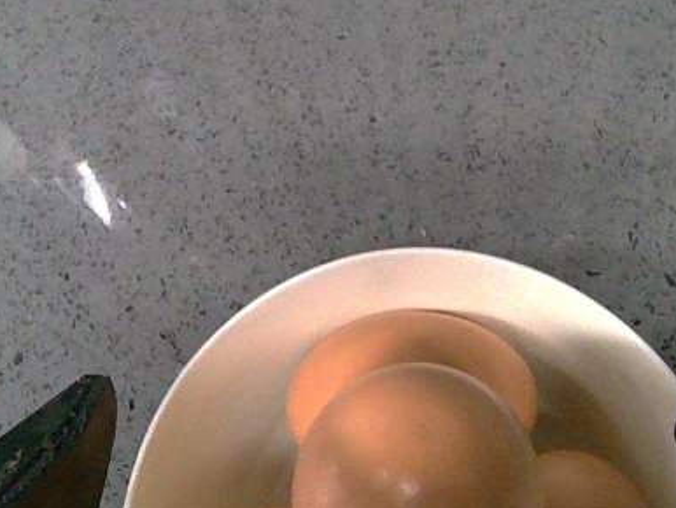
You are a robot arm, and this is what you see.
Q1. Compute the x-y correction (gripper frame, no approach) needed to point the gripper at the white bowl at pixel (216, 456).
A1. You'd move 1.3 inches to the left and 2.1 inches down.

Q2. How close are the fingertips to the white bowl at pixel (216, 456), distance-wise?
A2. My estimate: 3.0 inches.

